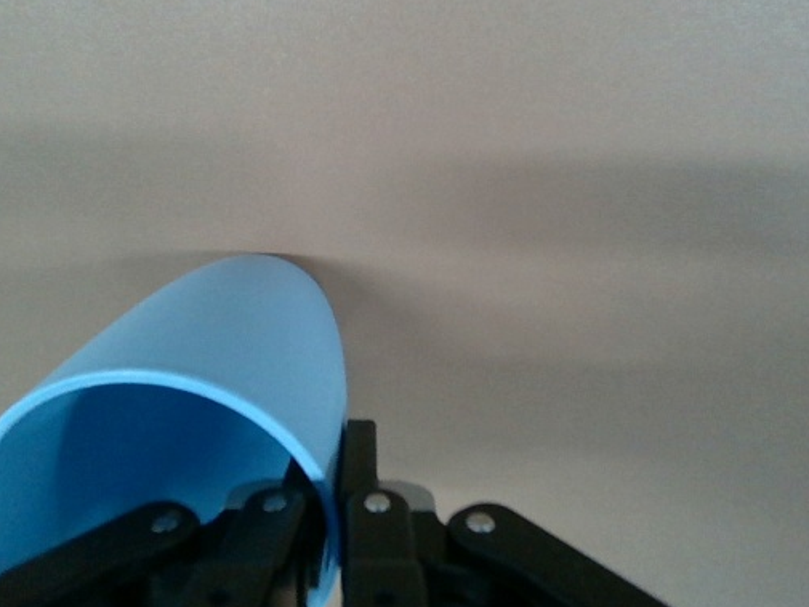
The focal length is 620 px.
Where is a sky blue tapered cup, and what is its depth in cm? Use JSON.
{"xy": [213, 383], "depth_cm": 11.2}
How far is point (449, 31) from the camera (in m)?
0.19
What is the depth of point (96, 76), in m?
0.20
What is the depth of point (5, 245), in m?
0.22
